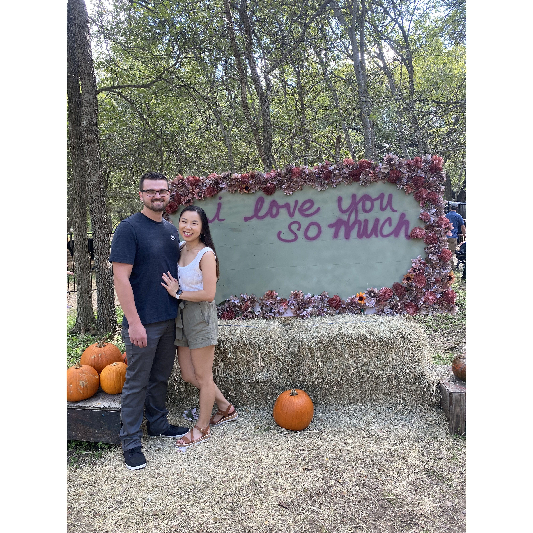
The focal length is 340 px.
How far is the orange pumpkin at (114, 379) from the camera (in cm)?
277.0
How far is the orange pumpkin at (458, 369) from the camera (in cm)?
285.5
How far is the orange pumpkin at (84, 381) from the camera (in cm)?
267.8
